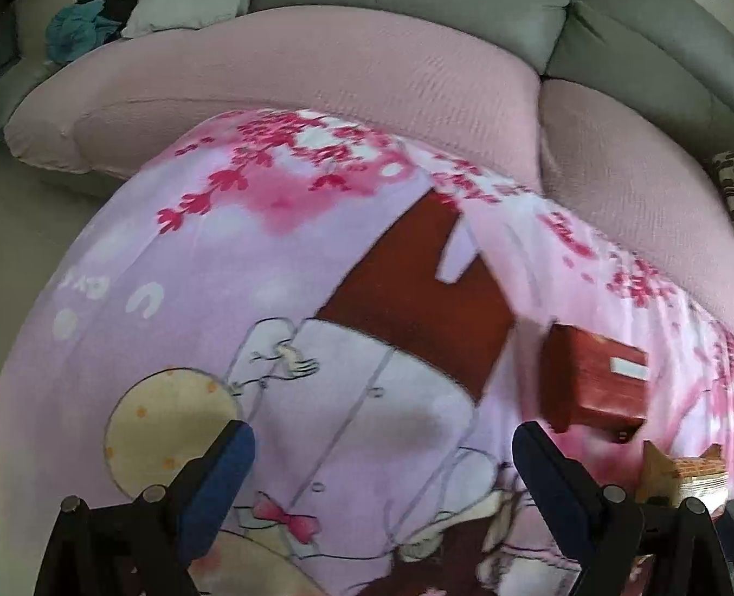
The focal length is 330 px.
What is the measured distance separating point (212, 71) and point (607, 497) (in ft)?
1.724

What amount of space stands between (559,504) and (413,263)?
4.94 inches

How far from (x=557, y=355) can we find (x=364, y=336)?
0.088 metres

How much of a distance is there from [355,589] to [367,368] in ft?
0.305

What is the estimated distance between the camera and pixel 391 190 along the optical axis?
0.194 metres

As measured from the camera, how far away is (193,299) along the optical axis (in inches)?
5.60

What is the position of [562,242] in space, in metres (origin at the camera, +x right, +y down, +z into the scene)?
(0.131, -0.041, 0.197)

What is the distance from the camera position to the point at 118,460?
0.100 meters

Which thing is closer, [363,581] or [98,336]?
[363,581]

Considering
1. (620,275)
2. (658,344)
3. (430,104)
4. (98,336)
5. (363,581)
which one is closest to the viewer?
(363,581)

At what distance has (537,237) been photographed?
0.193m

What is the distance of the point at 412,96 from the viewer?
0.304 meters

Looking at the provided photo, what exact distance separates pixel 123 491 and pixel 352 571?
0.331 ft

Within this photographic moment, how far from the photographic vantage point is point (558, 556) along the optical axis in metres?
0.101

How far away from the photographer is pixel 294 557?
0.095 meters

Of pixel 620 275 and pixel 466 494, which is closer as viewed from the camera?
pixel 466 494

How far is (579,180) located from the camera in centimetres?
28.3

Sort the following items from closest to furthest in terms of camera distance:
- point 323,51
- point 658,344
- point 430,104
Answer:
point 658,344 → point 430,104 → point 323,51

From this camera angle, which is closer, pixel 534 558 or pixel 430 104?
pixel 534 558

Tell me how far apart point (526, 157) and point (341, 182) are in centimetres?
22.7

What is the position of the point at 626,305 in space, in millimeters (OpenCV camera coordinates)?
(177, 0, 178)

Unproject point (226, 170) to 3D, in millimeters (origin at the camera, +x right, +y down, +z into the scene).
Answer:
(-91, -84, 192)

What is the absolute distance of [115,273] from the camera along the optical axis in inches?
5.74
